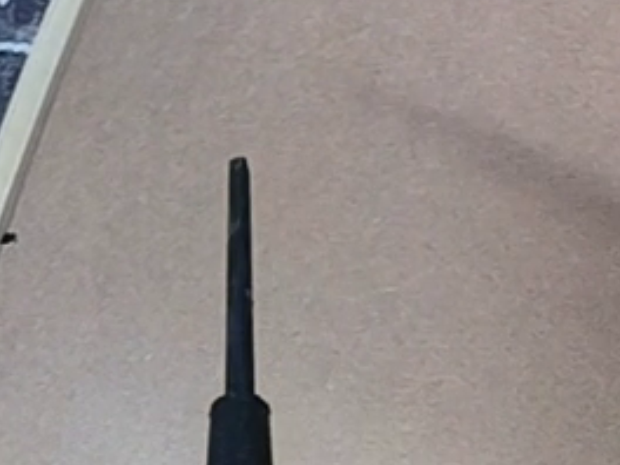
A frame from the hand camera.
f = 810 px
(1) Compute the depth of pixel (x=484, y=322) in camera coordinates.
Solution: ~21.1 cm.
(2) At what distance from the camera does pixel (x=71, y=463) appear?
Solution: ~25.4 cm.
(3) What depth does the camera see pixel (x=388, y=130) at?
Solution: ~23.3 cm.
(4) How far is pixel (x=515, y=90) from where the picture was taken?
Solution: ~21.9 cm.
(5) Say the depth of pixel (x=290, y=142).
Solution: ~24.6 cm.
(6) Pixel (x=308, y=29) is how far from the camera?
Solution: ~25.1 cm.
